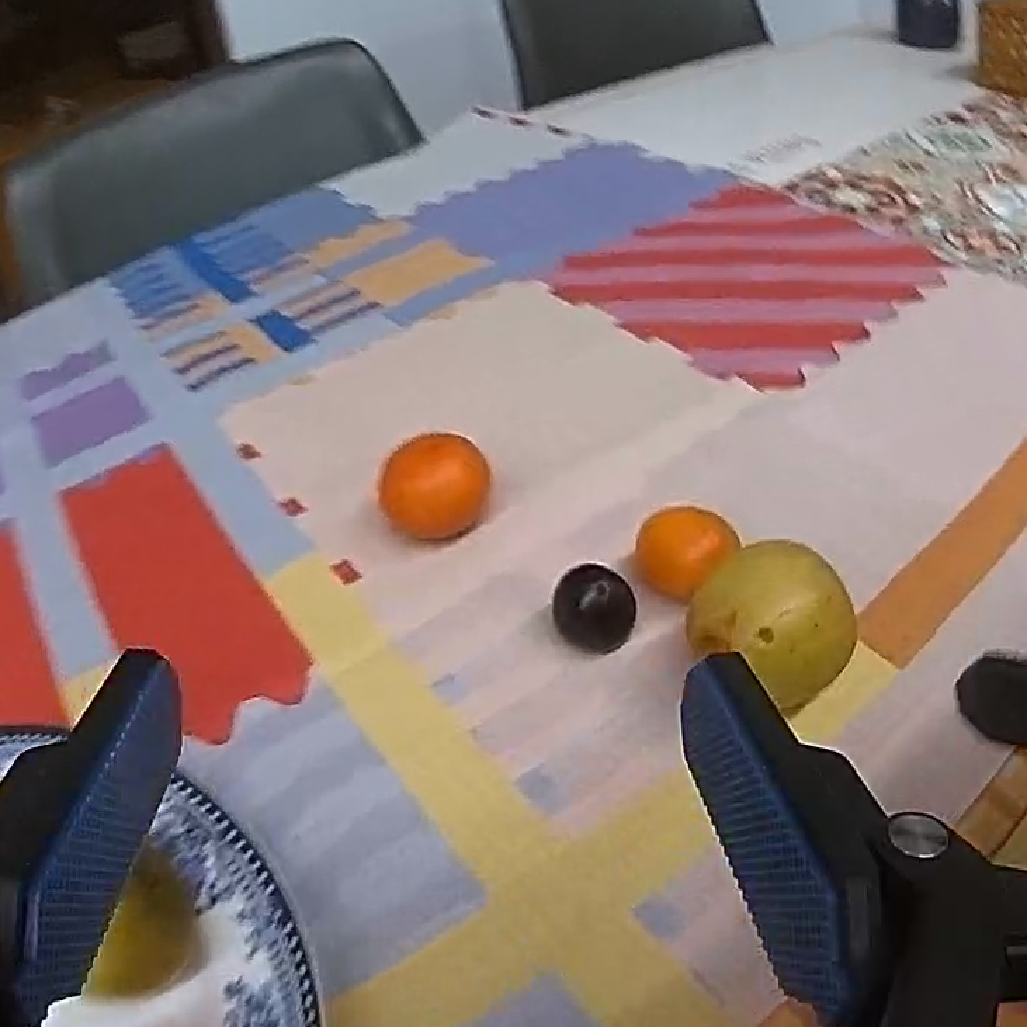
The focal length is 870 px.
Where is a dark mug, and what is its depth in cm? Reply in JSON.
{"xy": [929, 14], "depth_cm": 80.7}
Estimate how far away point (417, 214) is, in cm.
58.8
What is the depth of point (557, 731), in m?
0.242
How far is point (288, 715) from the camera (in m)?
0.263
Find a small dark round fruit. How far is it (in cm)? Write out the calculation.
Pixel: (593, 604)
Edge pixels: (552, 600), (636, 616)
Size in pixels = sqrt((636 - 552)^2 + (616 - 600)^2) = 86 px
Real size ≈ 2.7 cm
Distance from the camera = focal length * real size / size in pixels = 870 * 2.7 / 86 = 27.3 cm
